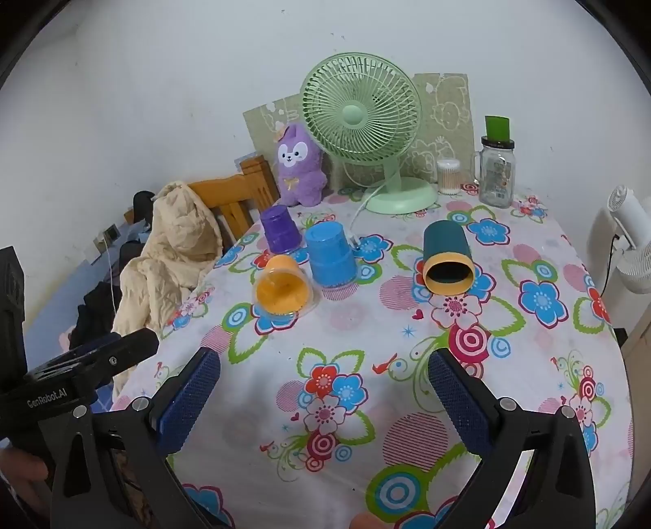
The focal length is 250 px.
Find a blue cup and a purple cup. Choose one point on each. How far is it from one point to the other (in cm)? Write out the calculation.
Blue cup: pixel (333, 265), depth ≈ 34.0 cm
Purple cup: pixel (281, 232), depth ≈ 43.8 cm
Gap across the image ≈ 11.0 cm
Depth gap = 43.8 − 34.0 = 9.8 cm
Total distance = √(gap across the image² + depth gap²) = √(11.0² + 9.8²) = 14.7 cm
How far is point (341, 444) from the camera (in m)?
0.193
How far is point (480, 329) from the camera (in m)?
0.239
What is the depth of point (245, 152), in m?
0.670
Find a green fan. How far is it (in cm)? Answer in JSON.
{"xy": [360, 105], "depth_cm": 32.5}
